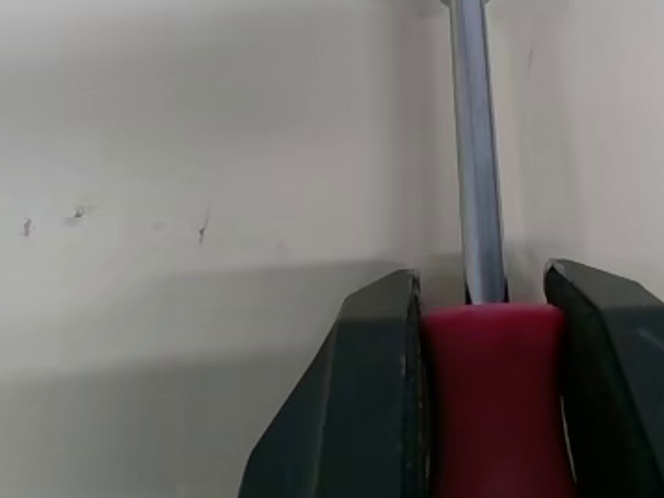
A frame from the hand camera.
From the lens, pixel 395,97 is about 124 millimetres away.
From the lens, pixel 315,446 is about 66 millimetres away.
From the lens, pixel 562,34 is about 127 millimetres away.
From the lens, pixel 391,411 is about 67 millimetres away.
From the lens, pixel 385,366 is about 72 millimetres away.
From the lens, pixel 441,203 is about 114 millimetres away.
